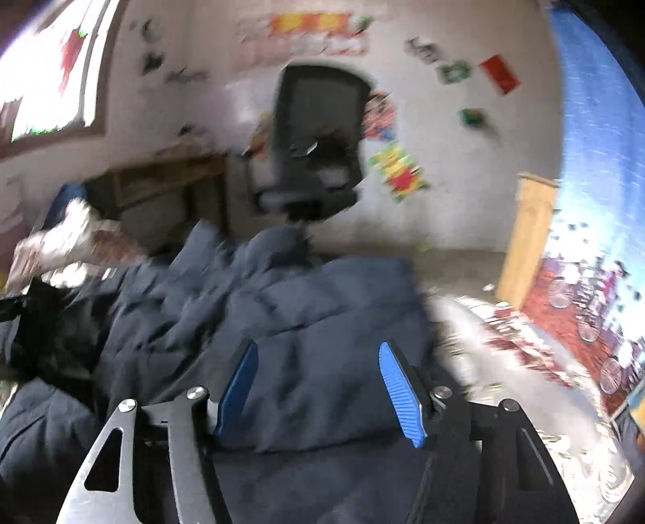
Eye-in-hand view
Which would the camera see as farther away: the point at x=356, y=347 or the point at x=179, y=203?
Answer:
the point at x=179, y=203
Can you tell how far the point at x=195, y=91 is from the camera? A rough figure will do.
Answer:
~1.2 m
What's the distance to the point at x=274, y=483 from the camera position? A rough figure will do.
Answer:
~0.1 m
How much more remote from the camera is the point at x=236, y=178 than the point at x=372, y=400? A rough figure will do.
Answer:
~1.4 m
Could you estimate how far the point at x=460, y=150 is from the camera? A rough figure will do.
Answer:
~1.4 m
Could you work out the distance between the point at x=460, y=150 and the point at x=372, y=400? A rough figure will do.
Answer:
~1.9 m
dist the point at x=356, y=347 to the point at x=179, y=203? A rough figure will do.
Answer:
~1.8 m
